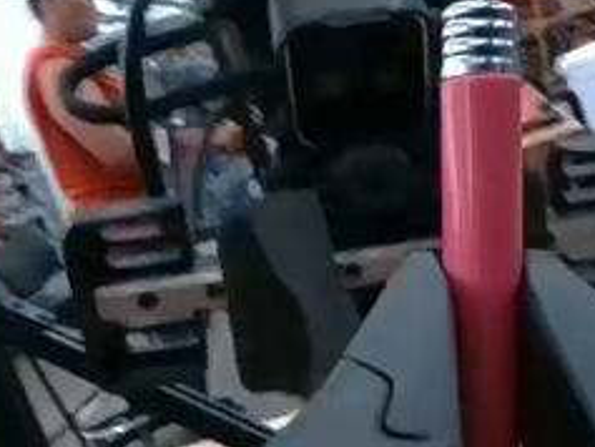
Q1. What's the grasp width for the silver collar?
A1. about 0.4 in

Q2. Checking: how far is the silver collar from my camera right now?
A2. about 3.9 in

